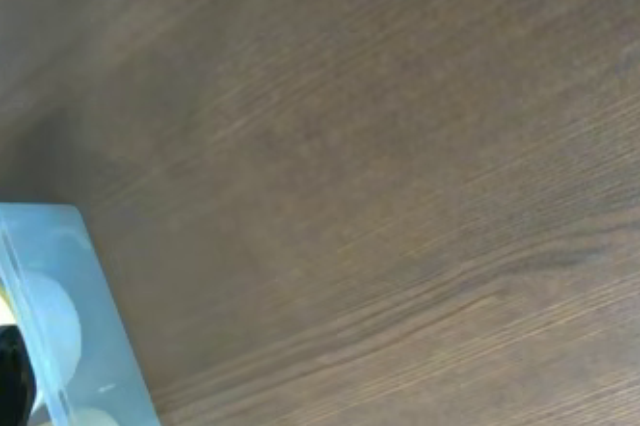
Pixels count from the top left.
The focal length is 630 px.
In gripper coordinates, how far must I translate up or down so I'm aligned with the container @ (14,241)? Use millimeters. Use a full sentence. The TCP, moving up or down in the gripper frame to center on the container @ (14,241), needs to go 164 mm down.
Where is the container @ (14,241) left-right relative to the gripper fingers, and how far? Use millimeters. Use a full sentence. The horizontal offset in the image from the tool tip to the container @ (14,241) is 209 mm to the left.
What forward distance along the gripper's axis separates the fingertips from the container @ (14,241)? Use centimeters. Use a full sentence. Moving straight along its axis, the tool tip reaches the level of the container @ (14,241) after 26.6 cm.
